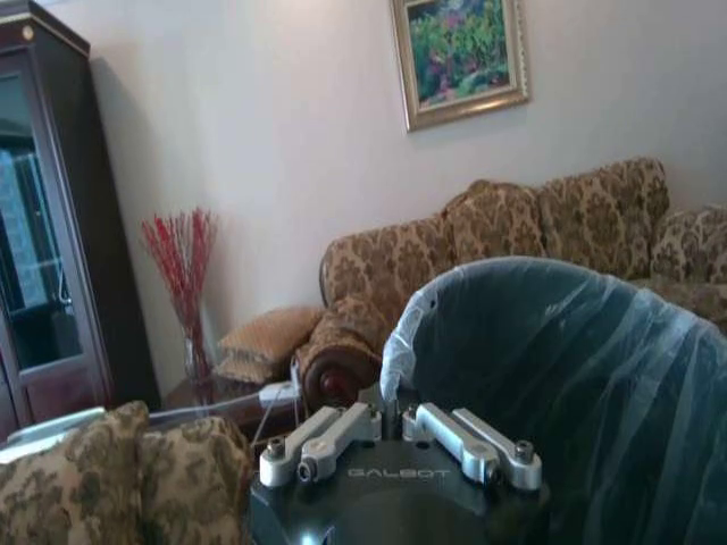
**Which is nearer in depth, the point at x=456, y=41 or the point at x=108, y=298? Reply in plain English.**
Checking the point at x=456, y=41 against the point at x=108, y=298, the one with less depth is the point at x=108, y=298.

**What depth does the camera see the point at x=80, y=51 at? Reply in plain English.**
The z-distance from the camera to the point at x=80, y=51 is 207 cm.

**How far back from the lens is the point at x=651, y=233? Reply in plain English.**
From the viewpoint of this photo, the point at x=651, y=233 is 209 cm away.

